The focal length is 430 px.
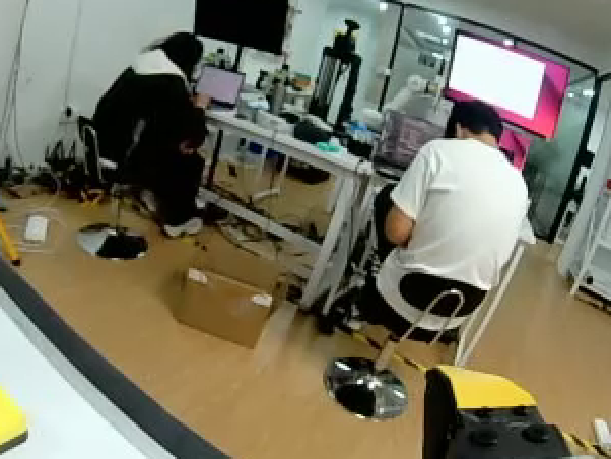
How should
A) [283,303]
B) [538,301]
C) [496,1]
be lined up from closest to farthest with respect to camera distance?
[283,303] < [538,301] < [496,1]

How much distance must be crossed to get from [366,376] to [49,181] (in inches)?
86.44

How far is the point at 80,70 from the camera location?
2524mm

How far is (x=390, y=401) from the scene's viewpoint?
162.7cm

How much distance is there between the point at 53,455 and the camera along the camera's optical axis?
0.256m

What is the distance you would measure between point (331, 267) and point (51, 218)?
1.513 metres

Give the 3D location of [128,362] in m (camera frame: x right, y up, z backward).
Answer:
(-0.598, -0.486, -1.376)

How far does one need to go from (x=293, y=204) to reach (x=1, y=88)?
237.2 centimetres

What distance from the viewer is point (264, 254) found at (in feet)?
8.081

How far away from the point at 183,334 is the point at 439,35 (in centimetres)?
516.0

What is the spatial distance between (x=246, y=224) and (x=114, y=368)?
2420 mm

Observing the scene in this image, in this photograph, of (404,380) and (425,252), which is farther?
(404,380)

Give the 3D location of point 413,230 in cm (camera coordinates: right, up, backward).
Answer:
(33.1, -0.8, -128.4)

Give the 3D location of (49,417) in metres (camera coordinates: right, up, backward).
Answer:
(-0.199, -0.165, -0.285)

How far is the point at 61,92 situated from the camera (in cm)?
246.5

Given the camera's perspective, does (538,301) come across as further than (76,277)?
Yes

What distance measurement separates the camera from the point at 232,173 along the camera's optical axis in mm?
3598

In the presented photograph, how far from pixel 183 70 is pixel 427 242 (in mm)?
1400

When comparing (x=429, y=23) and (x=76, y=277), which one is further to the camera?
(x=429, y=23)

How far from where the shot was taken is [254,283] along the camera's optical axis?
185.9cm

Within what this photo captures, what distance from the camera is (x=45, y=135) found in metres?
2.481

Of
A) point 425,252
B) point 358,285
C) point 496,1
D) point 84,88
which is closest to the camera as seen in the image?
point 425,252

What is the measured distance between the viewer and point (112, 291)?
5.542ft
